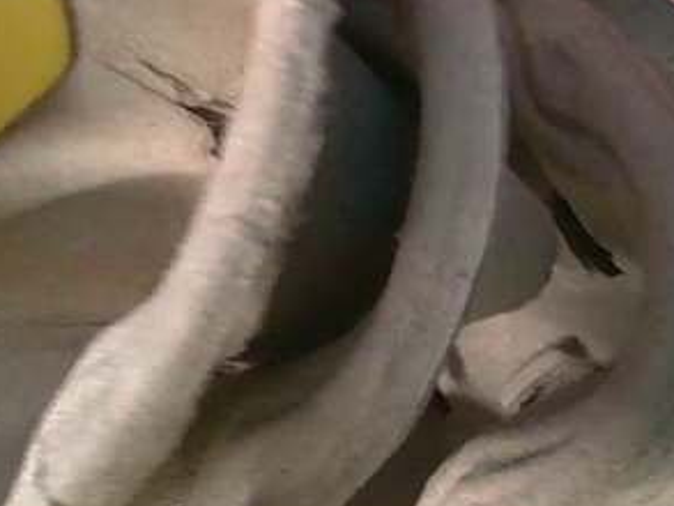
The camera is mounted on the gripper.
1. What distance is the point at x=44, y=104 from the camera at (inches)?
The depth is 6 in.
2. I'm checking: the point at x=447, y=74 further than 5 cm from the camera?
yes
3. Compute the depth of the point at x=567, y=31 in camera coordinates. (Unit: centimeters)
Its depth is about 12 cm.
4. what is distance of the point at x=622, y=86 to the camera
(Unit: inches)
5 in.
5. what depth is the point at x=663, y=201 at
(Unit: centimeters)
The camera is 11 cm from the point at x=663, y=201.
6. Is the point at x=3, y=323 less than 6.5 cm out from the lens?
no
